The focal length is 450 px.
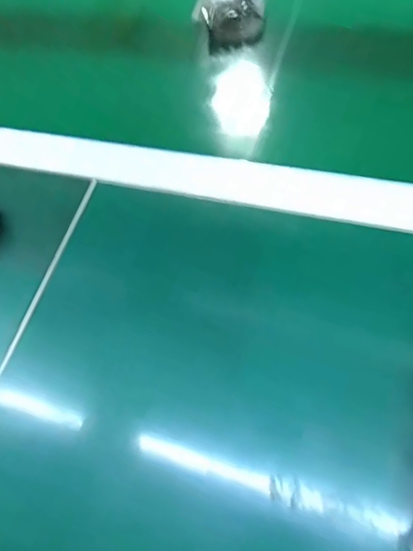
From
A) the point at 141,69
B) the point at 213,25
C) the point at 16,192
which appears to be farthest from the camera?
the point at 141,69

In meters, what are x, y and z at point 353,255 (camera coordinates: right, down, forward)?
(0.149, -0.020, 0.466)

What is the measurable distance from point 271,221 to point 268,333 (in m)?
0.12

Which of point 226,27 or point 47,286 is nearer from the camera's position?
point 47,286

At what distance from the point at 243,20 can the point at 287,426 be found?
0.49 meters

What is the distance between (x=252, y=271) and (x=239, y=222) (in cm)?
5.5

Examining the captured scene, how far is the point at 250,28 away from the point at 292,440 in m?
0.50

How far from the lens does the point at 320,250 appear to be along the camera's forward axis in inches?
18.71

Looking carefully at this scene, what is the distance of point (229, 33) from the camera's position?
575 millimetres

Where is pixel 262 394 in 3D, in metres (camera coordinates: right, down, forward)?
(0.060, 0.127, 0.484)

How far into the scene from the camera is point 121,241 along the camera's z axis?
0.47 meters

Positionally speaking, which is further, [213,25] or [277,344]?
[213,25]

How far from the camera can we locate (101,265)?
0.47m

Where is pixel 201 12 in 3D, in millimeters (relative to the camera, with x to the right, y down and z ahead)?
(-7, -325, 568)

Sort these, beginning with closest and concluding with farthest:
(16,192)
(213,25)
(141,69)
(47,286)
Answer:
(47,286) < (16,192) < (213,25) < (141,69)

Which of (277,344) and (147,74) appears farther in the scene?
(147,74)

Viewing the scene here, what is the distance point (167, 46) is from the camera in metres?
1.17

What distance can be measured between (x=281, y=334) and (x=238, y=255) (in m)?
0.10

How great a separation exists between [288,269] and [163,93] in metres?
0.86

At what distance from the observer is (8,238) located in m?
0.54

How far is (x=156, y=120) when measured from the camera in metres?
1.20

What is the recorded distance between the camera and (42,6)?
1.00 m

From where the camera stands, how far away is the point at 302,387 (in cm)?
47.4
